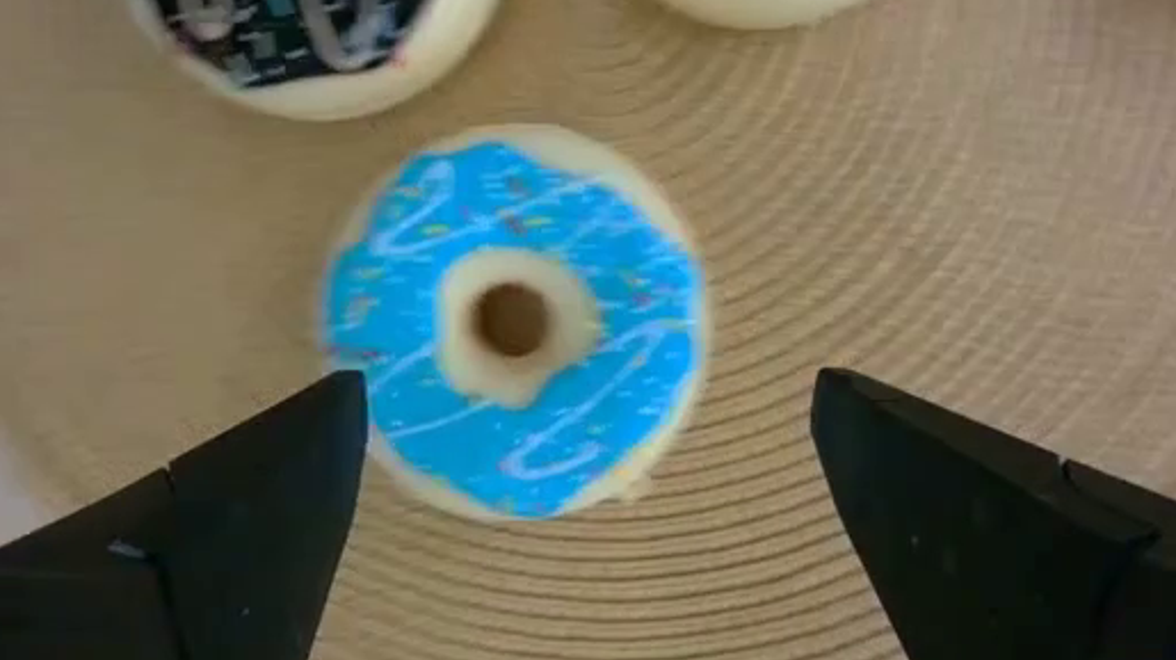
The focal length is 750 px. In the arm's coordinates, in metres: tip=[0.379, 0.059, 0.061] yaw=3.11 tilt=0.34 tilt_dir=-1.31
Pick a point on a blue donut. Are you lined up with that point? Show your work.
Blue donut: pixel (508, 323)
Spot straight below the gripper: (611, 377)
Offset right in the picture ≈ -0.022 m
Offset up in the picture ≈ 0.009 m
Picture right, in the arm's axes = (cos(yaw), sin(yaw)) = (cos(3.11), sin(3.11)) = (-1.000, 0.032)
Picture up, in the arm's axes = (-sin(yaw), cos(yaw)) = (-0.032, -1.000)
Move = offset right · picture right + offset up · picture up = -0.022 · (-1.000, 0.032) + 0.009 · (-0.032, -1.000) = (0.022, -0.010) m
New position = tip + move = (0.379, 0.059) + (0.022, -0.010) = (0.401, 0.049) m
Distance to move = √(0.022² + (-0.010)²) = 0.024 m
Lined up (within 0.02 m)? 0.024 ≥ 0.02, so no
